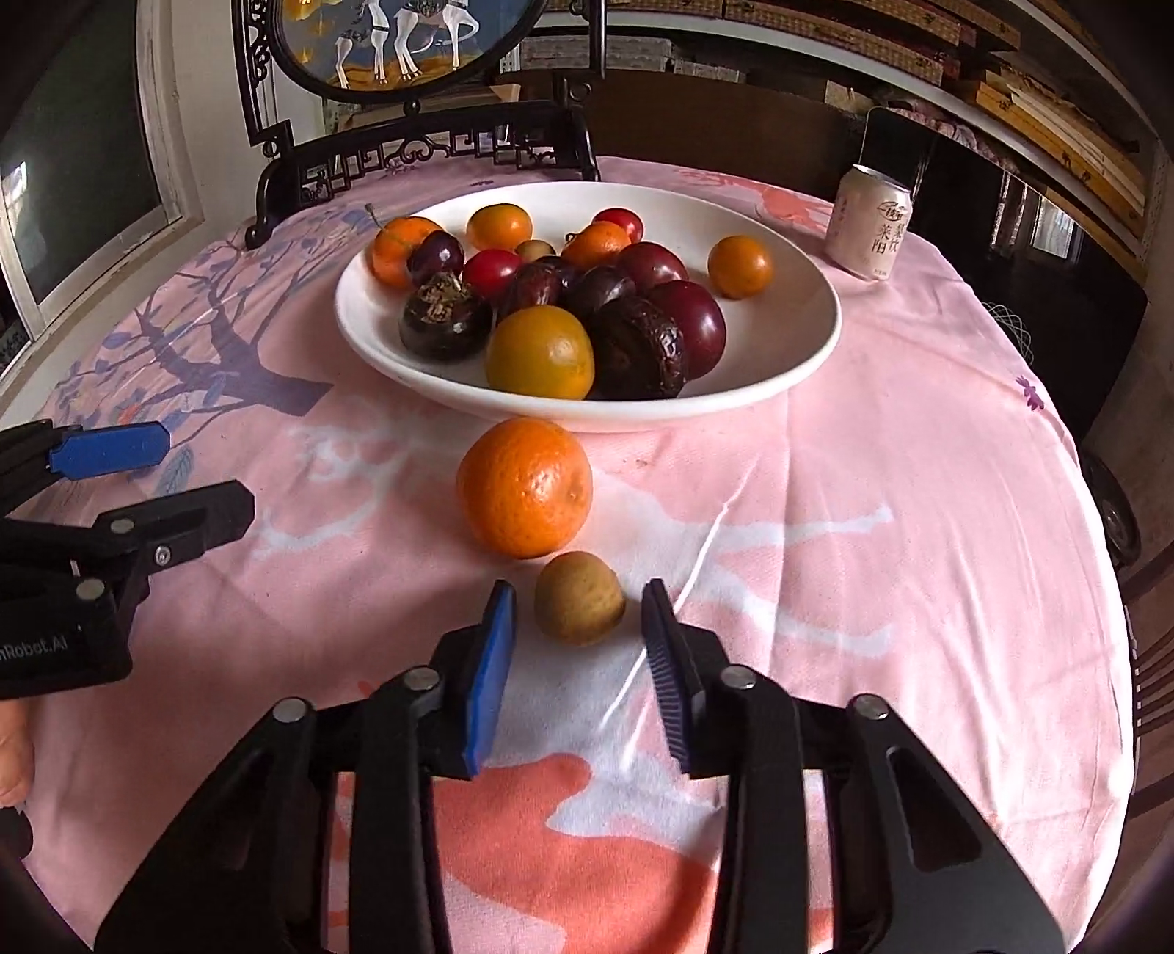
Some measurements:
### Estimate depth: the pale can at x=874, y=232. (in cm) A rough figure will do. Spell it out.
Twenty-six centimetres.

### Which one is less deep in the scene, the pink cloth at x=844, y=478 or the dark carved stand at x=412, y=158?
The pink cloth.

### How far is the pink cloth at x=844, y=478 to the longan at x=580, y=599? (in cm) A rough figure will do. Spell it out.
Twelve centimetres.

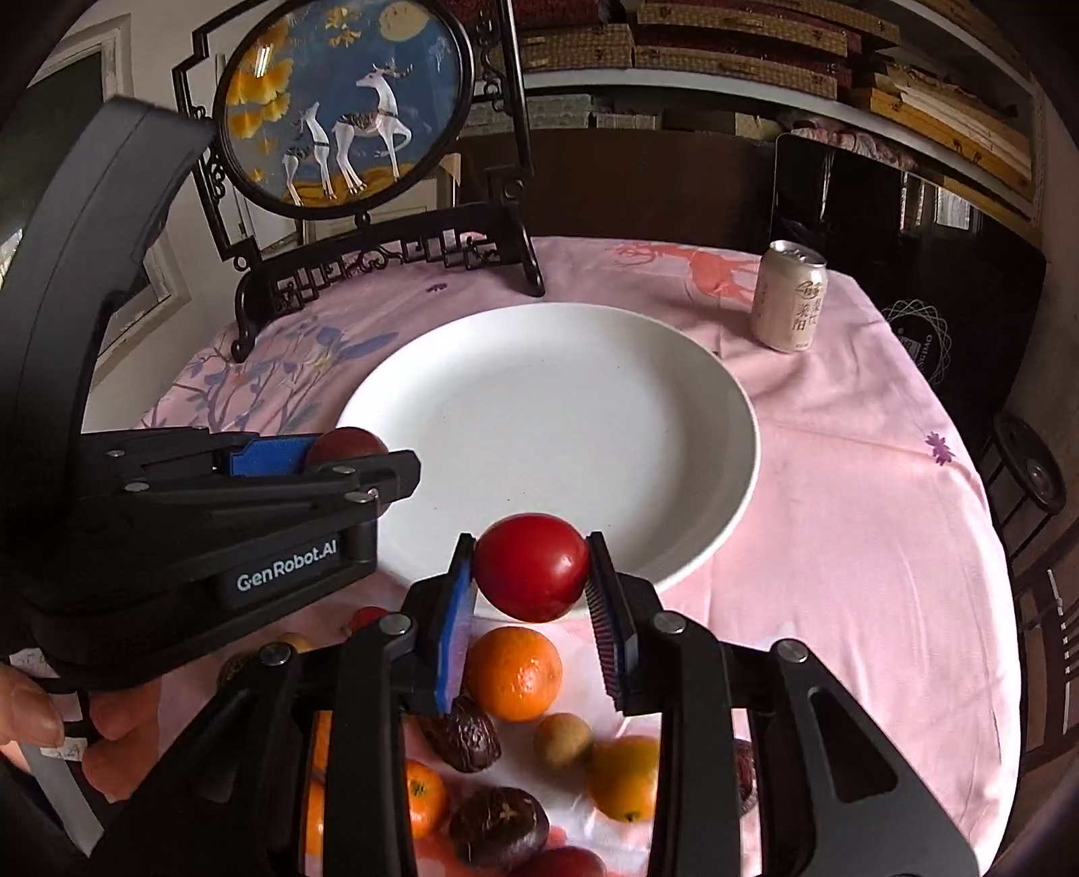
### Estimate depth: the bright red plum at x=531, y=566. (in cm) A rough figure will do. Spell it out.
Ten centimetres.

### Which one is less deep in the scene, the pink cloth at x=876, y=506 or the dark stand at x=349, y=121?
The pink cloth.

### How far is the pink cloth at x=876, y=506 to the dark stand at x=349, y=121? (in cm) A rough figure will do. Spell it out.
Fifty-eight centimetres.

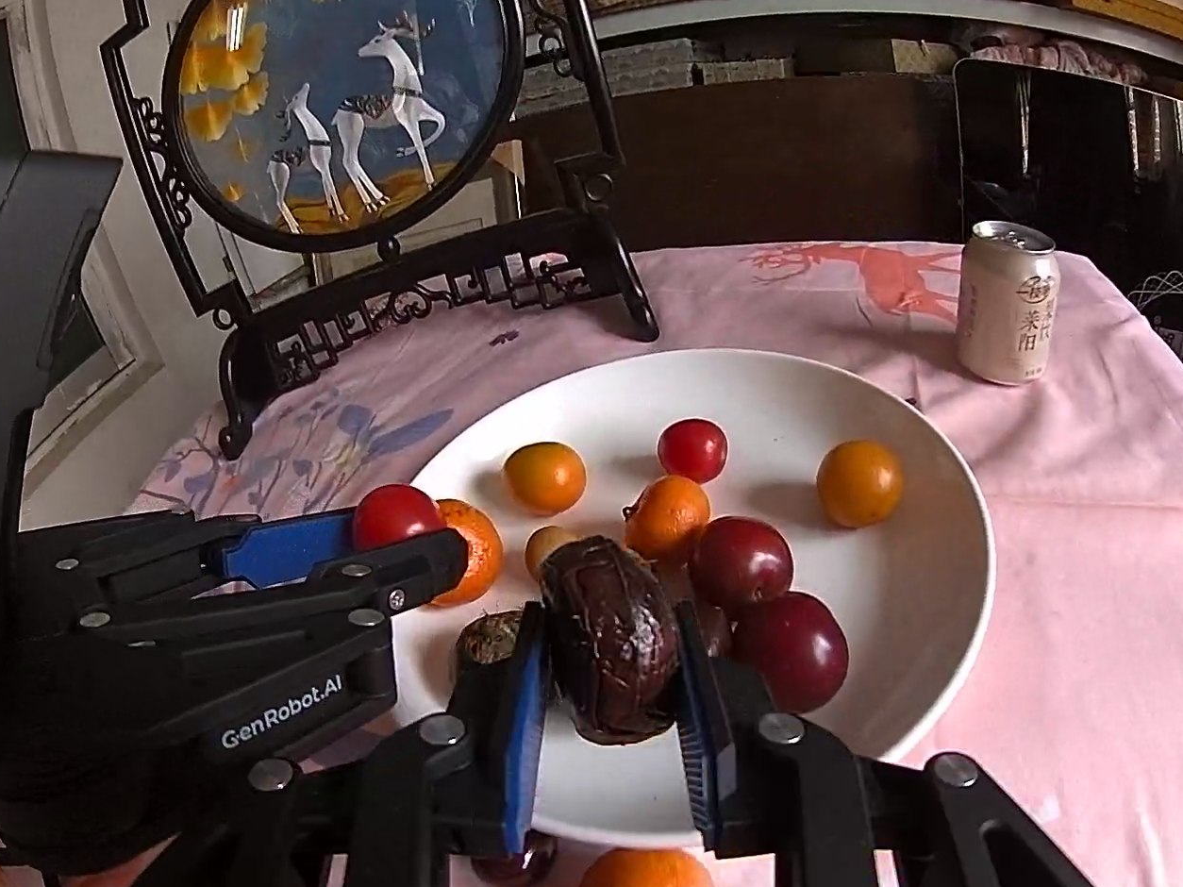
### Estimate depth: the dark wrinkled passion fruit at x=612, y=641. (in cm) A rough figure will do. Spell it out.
Ten centimetres.

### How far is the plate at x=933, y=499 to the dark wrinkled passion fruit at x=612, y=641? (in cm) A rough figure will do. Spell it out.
Eighteen centimetres.

